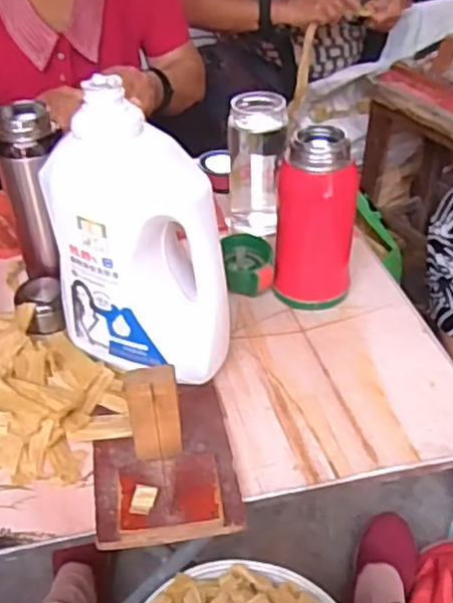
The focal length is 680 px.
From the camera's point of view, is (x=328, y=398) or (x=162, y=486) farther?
(x=328, y=398)

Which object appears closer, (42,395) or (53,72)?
(42,395)

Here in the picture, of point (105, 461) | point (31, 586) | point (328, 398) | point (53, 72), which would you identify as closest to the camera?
point (105, 461)

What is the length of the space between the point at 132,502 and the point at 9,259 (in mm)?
419

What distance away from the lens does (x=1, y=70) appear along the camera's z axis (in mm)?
1141

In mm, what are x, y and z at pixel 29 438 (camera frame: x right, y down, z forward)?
(-176, 123, 589)

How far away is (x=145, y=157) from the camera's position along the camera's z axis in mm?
521

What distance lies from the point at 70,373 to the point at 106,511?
0.152 m

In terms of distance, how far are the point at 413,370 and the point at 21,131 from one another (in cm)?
45.6

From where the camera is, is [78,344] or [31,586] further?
[31,586]

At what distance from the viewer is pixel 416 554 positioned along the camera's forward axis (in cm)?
103.5

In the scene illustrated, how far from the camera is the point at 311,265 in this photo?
2.374ft

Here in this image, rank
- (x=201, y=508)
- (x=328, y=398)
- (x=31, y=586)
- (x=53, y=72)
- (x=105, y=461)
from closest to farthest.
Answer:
(x=201, y=508) < (x=105, y=461) < (x=328, y=398) < (x=31, y=586) < (x=53, y=72)

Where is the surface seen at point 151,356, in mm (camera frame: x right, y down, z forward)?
(-69, 51, 617)

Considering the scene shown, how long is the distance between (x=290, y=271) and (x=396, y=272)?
65.6 cm

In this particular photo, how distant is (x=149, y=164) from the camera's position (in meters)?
0.522

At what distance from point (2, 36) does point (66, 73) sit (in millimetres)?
115

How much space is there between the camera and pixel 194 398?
622mm

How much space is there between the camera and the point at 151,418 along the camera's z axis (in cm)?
52.5

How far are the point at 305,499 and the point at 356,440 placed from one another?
558 mm

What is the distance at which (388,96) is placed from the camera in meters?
1.371

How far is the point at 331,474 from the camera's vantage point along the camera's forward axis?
576 mm

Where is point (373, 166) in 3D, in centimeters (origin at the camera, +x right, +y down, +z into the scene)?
(31.1, -28.4, 148.1)
